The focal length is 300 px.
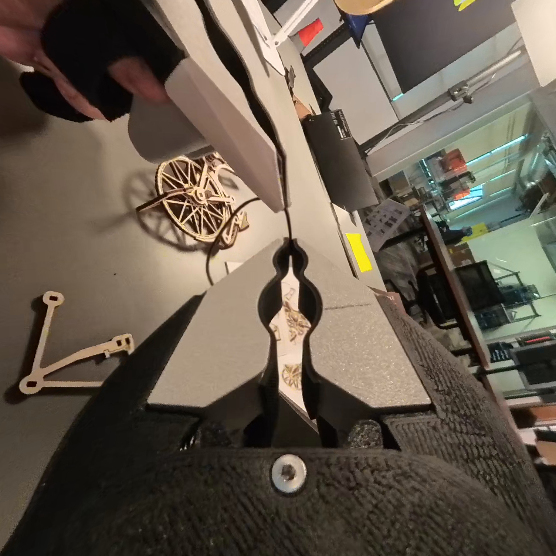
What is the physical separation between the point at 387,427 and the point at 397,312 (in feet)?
0.121

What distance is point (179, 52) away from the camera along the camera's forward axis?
96mm

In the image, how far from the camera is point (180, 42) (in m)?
0.097

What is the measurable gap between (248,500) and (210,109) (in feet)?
0.376

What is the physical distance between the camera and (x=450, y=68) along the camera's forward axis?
385.5 cm

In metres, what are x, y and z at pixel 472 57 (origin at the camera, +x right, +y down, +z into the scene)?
(2.625, -2.967, 3.747)

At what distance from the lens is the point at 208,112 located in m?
0.108

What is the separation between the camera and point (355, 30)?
1.416 m

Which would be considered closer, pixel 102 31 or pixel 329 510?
pixel 329 510

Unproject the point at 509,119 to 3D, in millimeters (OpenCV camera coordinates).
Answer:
(3872, -2646, 4642)

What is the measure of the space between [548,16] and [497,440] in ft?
2.887

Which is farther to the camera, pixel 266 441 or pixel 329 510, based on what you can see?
pixel 266 441

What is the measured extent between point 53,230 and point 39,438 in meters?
0.096

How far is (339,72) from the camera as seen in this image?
338.2 cm

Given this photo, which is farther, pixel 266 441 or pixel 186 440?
pixel 266 441

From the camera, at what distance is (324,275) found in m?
0.105

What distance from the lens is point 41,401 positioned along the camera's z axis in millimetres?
133

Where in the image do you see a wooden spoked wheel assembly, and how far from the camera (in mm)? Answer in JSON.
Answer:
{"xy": [192, 196], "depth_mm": 224}

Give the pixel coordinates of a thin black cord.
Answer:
(289, 227)
